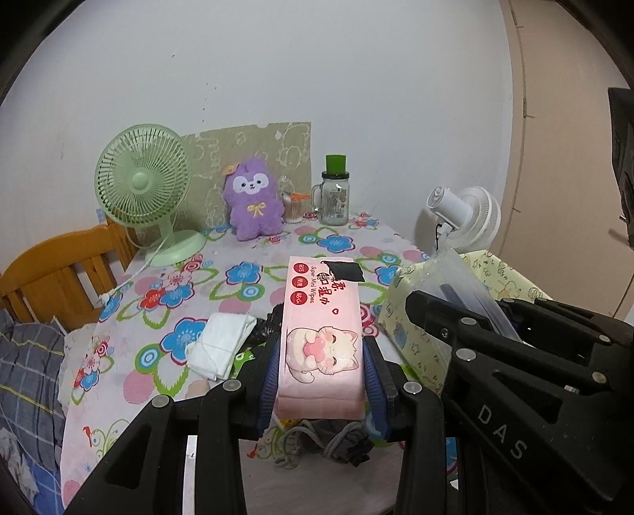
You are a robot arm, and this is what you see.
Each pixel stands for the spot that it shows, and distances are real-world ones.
Question: Distance of the point at (x=178, y=314) relative to the point at (x=131, y=170)? Answer in a sentence.
Answer: The direct distance between the point at (x=131, y=170) and the point at (x=178, y=314) works out to 0.289 metres.

Question: What's the camera's distance to the point at (x=157, y=258)? Answer in a sentence.
Answer: By my estimate, the point at (x=157, y=258) is 0.485 metres from the camera.

Question: The point at (x=246, y=105) closer than the point at (x=178, y=314)? True or false?
Answer: False.

Question: what's the gap in depth from the point at (x=348, y=363) to the point at (x=488, y=127)
Answer in a sentence.
Answer: Along the depth axis, the point at (x=488, y=127) lies beyond the point at (x=348, y=363) by 0.662 metres.

Question: Let me know the depth of the point at (x=131, y=170). Answer in a sentence.
Answer: Relative to the camera, the point at (x=131, y=170) sits at a depth of 0.322 metres.

Question: Please verify whether the lens is less than 0.3 metres from the point at (x=166, y=168). True or false?
Answer: False.

